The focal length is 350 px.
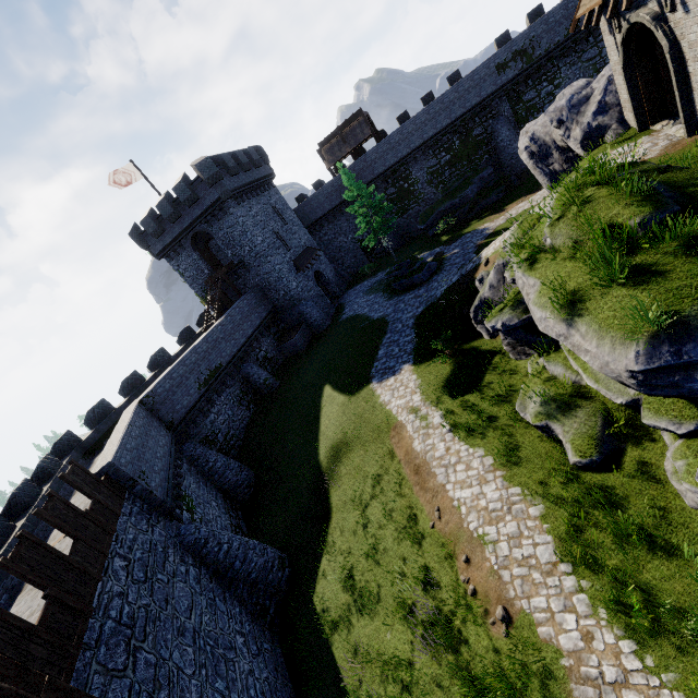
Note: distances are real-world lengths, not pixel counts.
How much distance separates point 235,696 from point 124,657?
3.71 m

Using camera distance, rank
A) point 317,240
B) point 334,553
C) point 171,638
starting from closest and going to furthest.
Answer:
point 171,638 < point 334,553 < point 317,240

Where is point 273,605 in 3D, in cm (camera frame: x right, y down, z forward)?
(-309, 1048, 1423)

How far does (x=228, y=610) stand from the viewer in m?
12.4

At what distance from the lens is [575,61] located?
1206 inches

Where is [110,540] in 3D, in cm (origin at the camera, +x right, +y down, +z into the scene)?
(-692, 556, 1014)

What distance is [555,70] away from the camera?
31.2 metres

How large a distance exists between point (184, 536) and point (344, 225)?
122 feet

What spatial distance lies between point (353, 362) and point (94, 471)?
14508 mm

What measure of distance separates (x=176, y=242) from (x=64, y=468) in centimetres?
2151

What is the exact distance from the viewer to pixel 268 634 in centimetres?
1344

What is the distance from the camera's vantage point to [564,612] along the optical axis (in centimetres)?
731

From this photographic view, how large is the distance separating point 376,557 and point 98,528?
8.93m

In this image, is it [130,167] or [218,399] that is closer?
[218,399]

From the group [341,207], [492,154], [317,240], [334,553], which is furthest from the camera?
[317,240]

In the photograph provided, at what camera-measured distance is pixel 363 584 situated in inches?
488

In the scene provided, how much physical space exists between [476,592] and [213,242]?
38.4 m

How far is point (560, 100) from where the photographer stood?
56.1ft

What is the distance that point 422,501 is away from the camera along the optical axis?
1246cm

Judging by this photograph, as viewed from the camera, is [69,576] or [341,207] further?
[341,207]

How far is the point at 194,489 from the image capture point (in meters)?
18.4

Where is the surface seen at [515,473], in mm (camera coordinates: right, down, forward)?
(4911, 3687, 10305)

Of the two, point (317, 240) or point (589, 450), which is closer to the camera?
point (589, 450)
